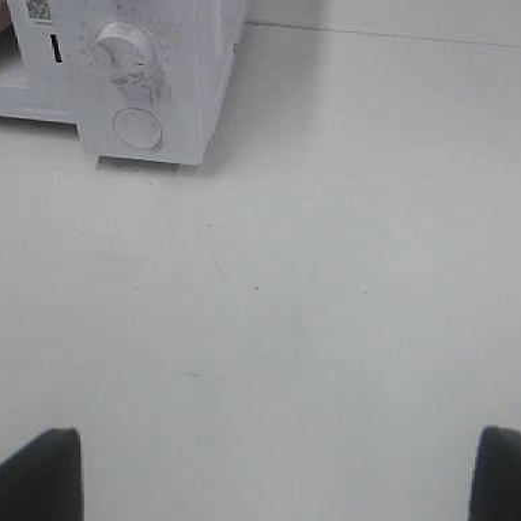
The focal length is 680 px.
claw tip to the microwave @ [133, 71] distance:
381 millimeters
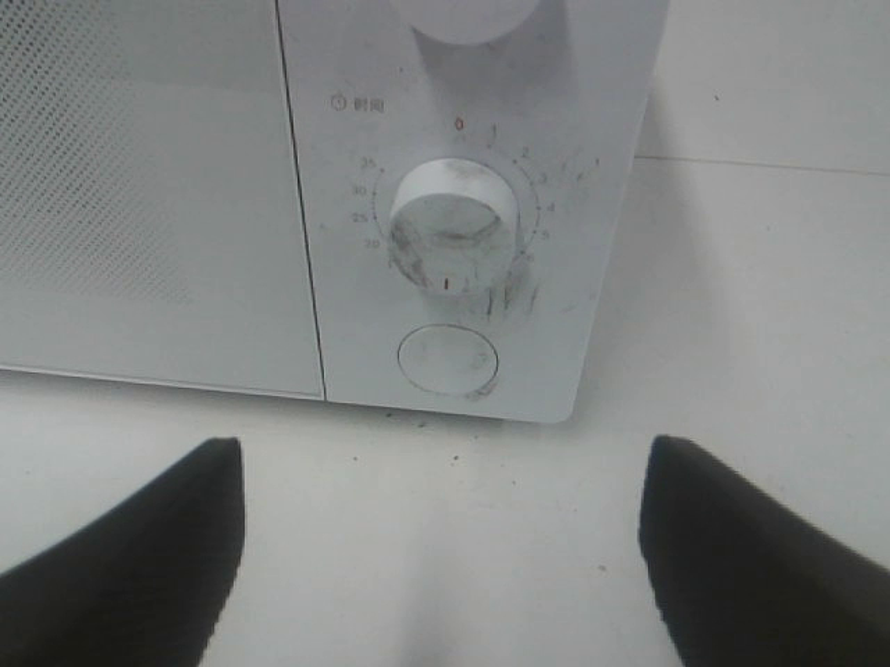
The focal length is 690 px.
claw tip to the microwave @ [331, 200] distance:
112 millimeters
